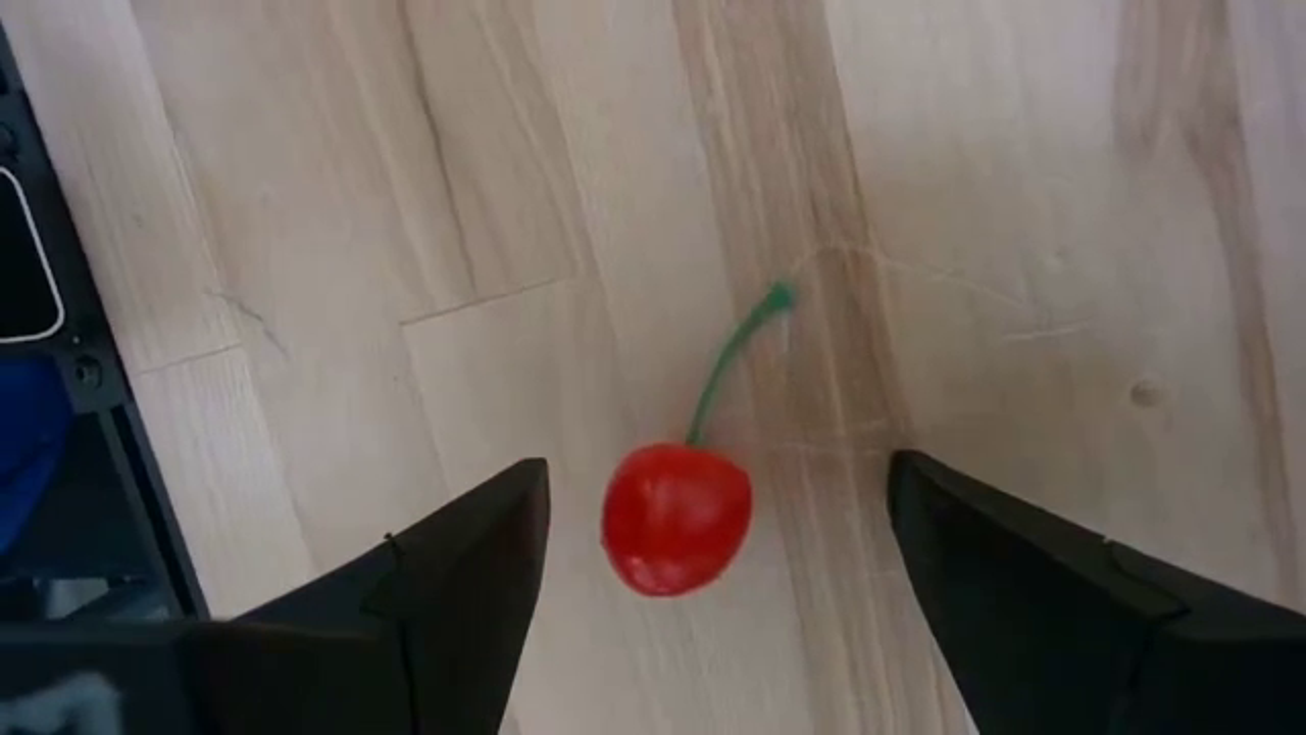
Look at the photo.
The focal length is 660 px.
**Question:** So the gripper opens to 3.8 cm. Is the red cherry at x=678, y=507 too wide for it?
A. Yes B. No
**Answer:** B.

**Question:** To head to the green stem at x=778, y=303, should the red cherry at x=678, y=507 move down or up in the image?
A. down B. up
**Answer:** B.

